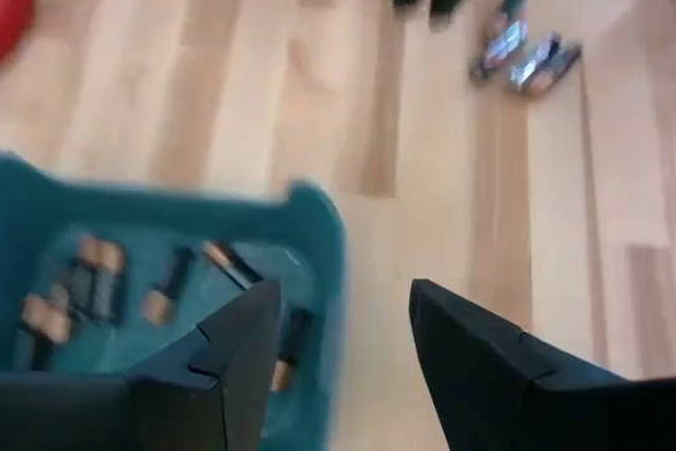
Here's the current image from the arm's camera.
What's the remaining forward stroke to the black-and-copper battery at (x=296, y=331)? 10.5 centimeters in the pointing direction.
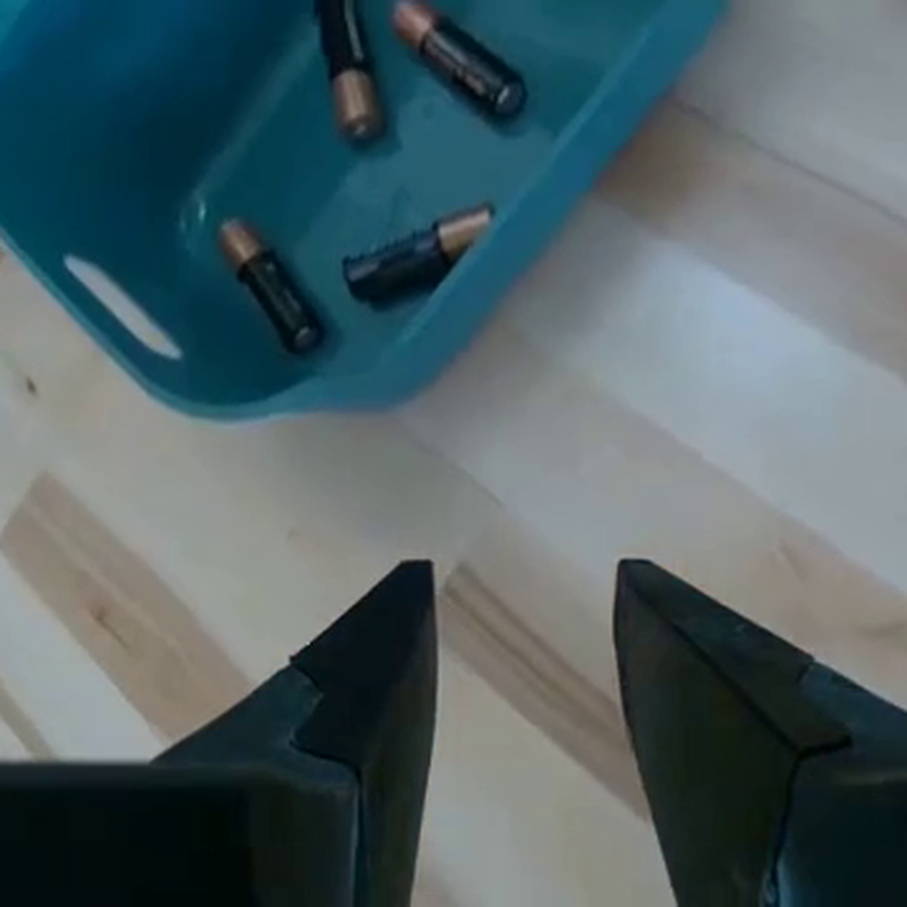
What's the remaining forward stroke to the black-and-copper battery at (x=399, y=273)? 15.4 centimeters in the pointing direction.
